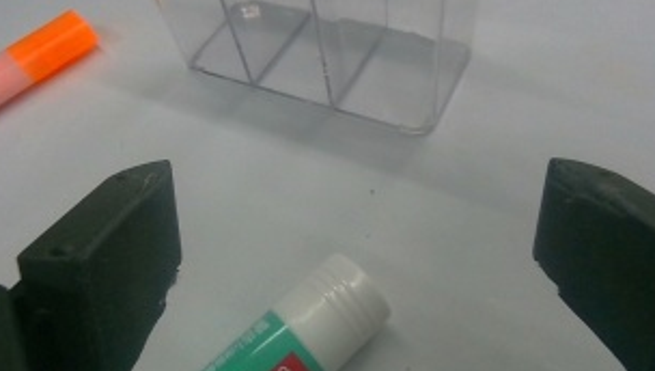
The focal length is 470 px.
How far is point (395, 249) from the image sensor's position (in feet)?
0.531

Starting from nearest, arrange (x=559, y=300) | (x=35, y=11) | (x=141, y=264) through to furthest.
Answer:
(x=141, y=264) < (x=559, y=300) < (x=35, y=11)

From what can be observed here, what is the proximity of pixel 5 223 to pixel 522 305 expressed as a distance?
200 millimetres

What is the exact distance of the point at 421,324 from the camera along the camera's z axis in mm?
146

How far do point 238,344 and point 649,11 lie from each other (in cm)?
22.8

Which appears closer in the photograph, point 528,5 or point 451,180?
point 451,180

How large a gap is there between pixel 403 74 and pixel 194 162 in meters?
0.093

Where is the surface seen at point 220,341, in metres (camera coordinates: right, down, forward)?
(-0.035, 0.051, 0.151)

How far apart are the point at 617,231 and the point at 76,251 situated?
0.084 metres

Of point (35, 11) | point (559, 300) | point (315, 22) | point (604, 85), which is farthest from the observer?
point (35, 11)

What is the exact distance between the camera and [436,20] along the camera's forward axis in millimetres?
146

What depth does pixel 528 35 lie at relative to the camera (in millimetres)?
215

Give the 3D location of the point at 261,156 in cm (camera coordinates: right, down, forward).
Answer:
(-2.7, -1.2, 19.4)

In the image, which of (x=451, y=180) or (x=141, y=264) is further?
(x=451, y=180)

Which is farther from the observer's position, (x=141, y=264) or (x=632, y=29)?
(x=632, y=29)

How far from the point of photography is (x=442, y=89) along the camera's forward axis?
0.618ft

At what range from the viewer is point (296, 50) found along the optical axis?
0.184 meters

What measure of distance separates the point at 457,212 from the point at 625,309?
0.302ft

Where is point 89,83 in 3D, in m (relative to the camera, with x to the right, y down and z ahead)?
(-0.121, -0.052, 0.236)

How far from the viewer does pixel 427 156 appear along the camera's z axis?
0.183 meters

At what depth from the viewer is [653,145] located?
0.173 metres

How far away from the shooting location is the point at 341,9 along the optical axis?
6.11 inches
